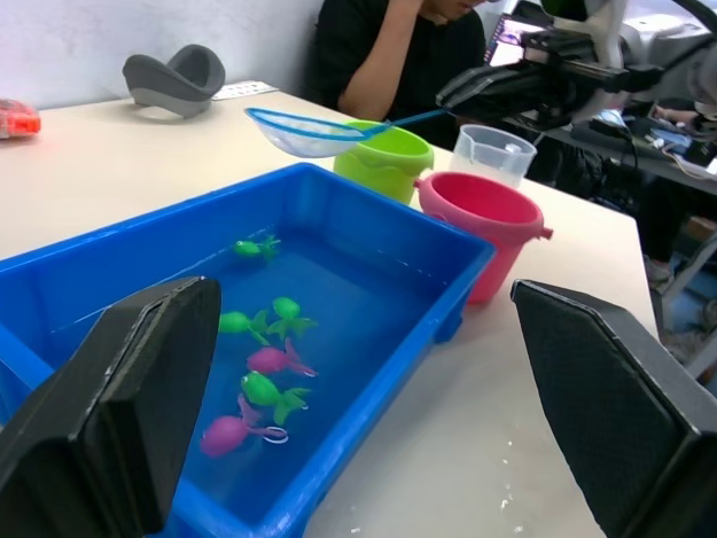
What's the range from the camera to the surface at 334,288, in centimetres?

38.6

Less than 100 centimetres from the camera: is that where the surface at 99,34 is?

Yes

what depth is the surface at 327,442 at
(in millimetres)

182

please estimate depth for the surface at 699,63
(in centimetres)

33.2

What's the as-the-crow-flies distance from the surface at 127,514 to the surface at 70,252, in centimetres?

23.0

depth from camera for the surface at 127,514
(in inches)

2.5

